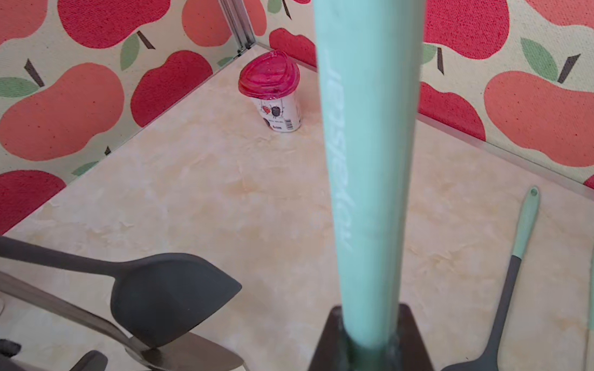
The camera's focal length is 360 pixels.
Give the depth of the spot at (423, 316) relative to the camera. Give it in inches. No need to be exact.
In this image, the depth of the spot at (423, 316) is roughly 17 inches.
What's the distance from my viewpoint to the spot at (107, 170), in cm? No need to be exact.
In camera coordinates, the spot at (107, 170) has a depth of 70 centimetres.
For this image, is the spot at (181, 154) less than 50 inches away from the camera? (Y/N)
Y
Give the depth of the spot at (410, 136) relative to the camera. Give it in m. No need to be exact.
Along the camera's viewing axis, the spot at (410, 136) is 0.06 metres out.
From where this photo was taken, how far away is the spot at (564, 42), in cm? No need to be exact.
The camera sees the spot at (564, 42) at a depth of 36 centimetres.
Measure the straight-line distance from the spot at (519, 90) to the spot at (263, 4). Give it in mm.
Taking depth into account, the spot at (519, 90) and the spot at (263, 4) are 528 millimetres apart.
